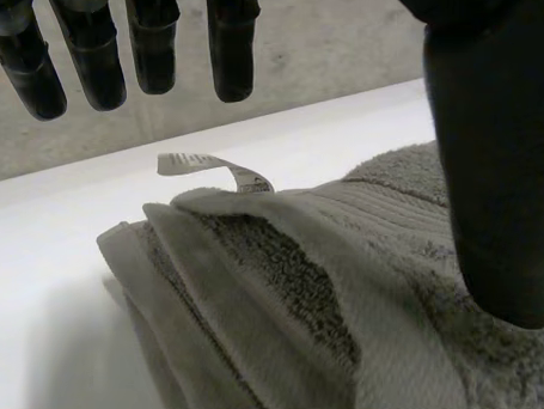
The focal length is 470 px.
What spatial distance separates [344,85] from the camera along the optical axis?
763mm

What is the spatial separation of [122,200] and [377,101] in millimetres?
422

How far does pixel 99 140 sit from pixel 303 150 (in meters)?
0.29

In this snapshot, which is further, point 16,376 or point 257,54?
point 257,54

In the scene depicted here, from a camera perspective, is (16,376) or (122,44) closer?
(16,376)

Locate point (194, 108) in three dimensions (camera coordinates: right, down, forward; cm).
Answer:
(-11.0, -13.5, 66.7)

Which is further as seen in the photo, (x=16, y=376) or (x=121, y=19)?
(x=121, y=19)

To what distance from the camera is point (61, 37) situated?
0.57 m

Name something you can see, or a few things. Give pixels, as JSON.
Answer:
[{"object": "small white tag", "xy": [209, 163]}]

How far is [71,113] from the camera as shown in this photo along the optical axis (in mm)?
597

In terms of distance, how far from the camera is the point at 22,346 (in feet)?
0.75

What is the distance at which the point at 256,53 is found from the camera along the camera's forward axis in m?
0.69

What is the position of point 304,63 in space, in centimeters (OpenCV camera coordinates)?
(4.7, -20.9, 72.3)

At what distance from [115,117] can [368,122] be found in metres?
0.33

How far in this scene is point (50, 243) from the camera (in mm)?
344

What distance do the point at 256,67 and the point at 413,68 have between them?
285mm

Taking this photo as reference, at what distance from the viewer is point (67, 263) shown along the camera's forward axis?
1.000ft

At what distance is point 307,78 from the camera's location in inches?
28.80
